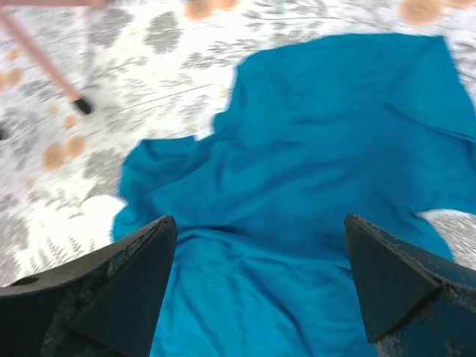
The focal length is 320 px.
[INFO] left or right from the gripper to the fabric at (344, 137): Right.
[INFO] the fabric at (344, 137) offset from fingertips along pointing direction: 16.9 centimeters.
